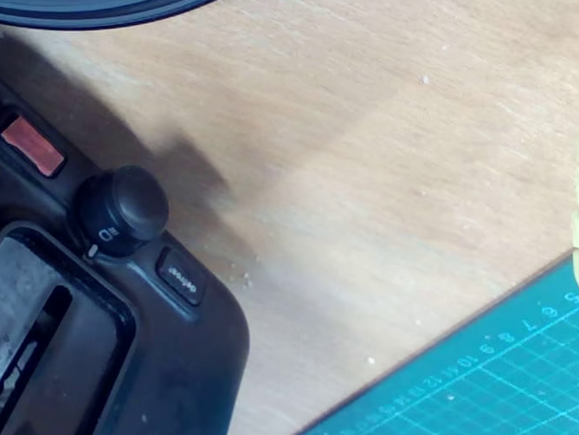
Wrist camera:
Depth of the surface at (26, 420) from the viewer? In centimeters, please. 21.1
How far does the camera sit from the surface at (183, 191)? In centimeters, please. 32.3
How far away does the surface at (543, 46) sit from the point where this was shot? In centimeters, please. 24.3
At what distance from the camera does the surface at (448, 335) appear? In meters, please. 0.355
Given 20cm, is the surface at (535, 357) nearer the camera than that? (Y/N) N.
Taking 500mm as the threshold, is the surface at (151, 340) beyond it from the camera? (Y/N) N.
